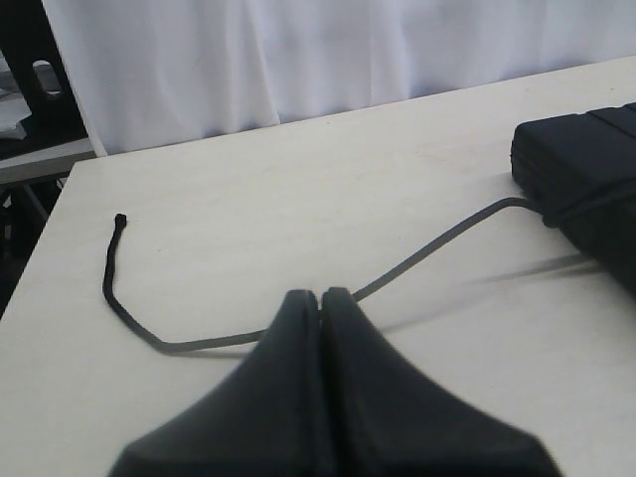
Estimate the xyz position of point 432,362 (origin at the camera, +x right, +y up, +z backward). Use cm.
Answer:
(7.5, -9.3, -31.5)

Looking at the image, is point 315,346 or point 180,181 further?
point 180,181

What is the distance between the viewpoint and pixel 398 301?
1.190 feet

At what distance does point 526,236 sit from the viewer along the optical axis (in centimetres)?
40.8

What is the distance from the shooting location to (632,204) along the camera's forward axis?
1.077 ft

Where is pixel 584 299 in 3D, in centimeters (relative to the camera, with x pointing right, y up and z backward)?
(18.6, -5.8, -34.3)

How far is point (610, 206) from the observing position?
33.8 centimetres

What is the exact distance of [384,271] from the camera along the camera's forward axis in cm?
39.2

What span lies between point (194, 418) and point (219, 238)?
40.3cm

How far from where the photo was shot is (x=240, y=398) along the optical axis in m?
0.070

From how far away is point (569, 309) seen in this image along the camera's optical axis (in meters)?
0.338

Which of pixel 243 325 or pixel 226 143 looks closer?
pixel 243 325

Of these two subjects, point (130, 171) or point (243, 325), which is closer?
point (243, 325)

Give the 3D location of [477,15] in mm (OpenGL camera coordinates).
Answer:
(215, 268, -658)

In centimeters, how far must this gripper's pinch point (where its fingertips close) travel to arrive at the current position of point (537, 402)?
21.9

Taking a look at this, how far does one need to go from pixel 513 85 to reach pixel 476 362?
19.59 inches

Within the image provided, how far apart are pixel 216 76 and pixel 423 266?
0.370m

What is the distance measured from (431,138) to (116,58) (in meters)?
0.379

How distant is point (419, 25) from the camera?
650 mm

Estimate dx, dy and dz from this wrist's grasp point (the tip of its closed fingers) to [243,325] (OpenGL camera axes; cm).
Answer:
(-5.5, -4.9, -24.3)

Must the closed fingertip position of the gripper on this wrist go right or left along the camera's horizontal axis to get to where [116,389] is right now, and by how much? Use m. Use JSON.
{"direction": "left", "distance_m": 0.135}

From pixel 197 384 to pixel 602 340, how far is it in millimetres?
262

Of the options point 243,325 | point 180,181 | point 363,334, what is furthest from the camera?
point 180,181

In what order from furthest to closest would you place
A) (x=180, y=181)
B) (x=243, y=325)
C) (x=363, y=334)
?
(x=180, y=181)
(x=243, y=325)
(x=363, y=334)

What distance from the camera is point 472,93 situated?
2.236ft

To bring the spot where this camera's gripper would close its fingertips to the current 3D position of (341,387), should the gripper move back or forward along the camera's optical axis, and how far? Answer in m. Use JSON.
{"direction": "back", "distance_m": 0.046}

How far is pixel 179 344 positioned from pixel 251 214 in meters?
0.167
